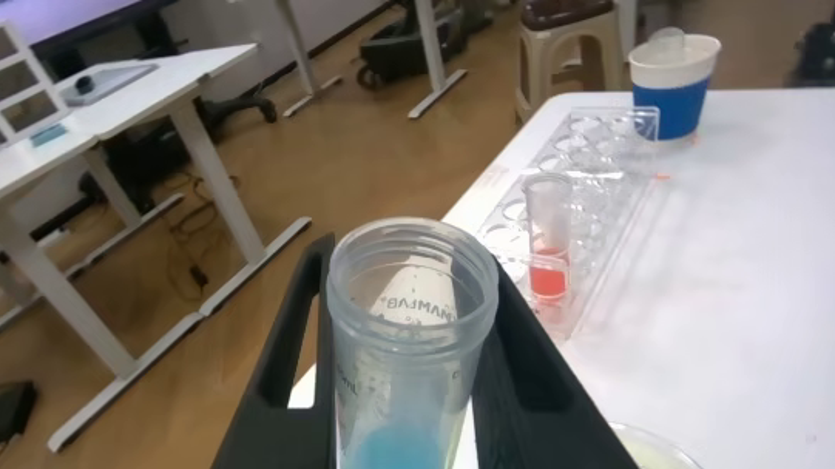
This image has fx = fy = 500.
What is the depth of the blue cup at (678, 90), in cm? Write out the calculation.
Actual size ≈ 9.5 cm
Edges: (674, 44), (683, 136)
Size in the image = sqrt((683 - 674)^2 + (136 - 44)^2) = 92 px
Depth = focal length * actual size / size in the image = 500 * 9.5 / 92 = 51.6 cm
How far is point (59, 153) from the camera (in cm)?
123.8
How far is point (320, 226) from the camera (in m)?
2.009
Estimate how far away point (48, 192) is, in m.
2.843
